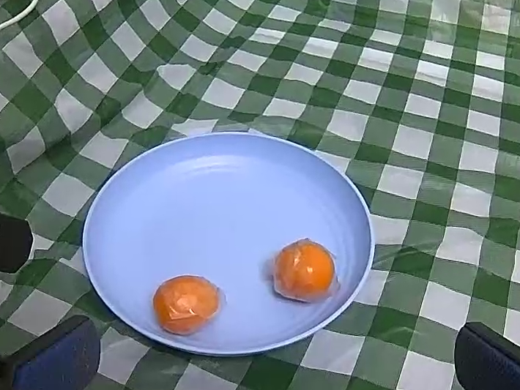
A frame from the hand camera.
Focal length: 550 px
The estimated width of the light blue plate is 7.9 in.
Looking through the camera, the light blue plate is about 16.4 in away.
